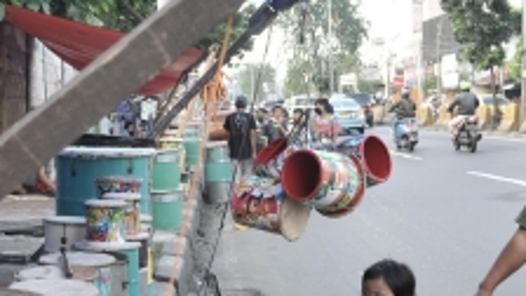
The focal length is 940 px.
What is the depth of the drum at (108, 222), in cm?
482.4
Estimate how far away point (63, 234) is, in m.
4.957
